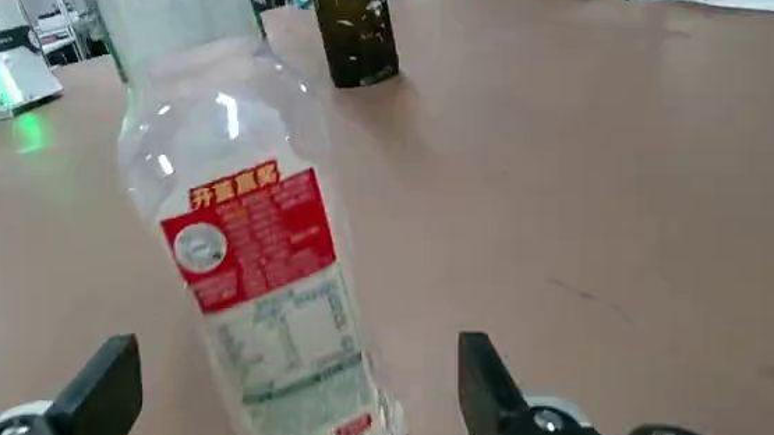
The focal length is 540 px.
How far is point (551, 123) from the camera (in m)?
0.42
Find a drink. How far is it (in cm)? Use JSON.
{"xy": [222, 158], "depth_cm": 12.3}
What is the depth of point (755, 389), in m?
0.18
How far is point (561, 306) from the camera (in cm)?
23.4
